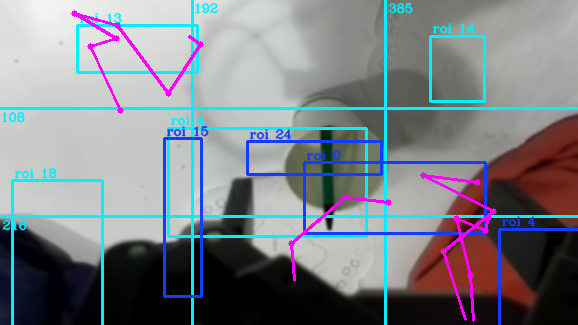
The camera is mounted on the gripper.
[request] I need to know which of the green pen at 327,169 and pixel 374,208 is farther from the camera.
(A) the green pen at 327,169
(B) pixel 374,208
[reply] B
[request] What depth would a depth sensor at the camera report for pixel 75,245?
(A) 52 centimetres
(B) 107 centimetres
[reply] A
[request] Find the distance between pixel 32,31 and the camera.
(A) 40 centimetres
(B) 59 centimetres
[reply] A
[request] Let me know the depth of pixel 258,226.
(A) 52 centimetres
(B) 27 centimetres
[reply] A
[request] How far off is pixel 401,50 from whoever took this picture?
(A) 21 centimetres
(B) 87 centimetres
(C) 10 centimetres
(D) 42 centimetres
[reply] D
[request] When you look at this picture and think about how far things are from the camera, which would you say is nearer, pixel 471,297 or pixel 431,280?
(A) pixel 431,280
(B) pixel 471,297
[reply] B
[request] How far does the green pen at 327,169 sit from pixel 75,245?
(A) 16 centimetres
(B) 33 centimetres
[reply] B
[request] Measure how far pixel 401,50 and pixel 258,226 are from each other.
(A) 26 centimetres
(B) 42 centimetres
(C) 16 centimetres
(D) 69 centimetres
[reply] A
